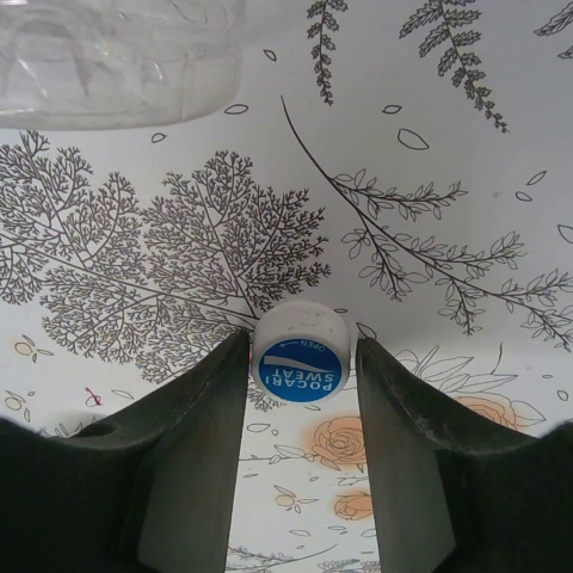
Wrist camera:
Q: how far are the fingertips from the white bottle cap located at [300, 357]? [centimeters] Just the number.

1.5

